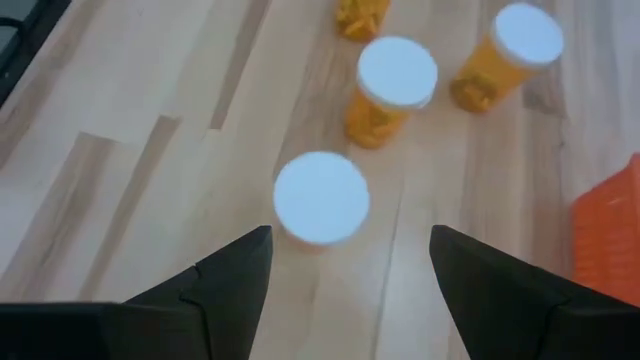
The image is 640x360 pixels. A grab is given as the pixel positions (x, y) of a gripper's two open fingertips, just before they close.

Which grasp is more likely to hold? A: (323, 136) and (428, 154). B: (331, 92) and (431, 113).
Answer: B

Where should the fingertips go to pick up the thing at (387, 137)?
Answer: [[335, 76], [429, 124]]

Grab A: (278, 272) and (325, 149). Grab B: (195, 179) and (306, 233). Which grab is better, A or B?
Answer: A

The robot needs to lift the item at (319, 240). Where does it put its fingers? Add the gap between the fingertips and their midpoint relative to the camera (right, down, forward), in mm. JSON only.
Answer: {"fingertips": [[259, 187], [371, 236]], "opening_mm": 67, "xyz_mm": [-3, 16, 178]}

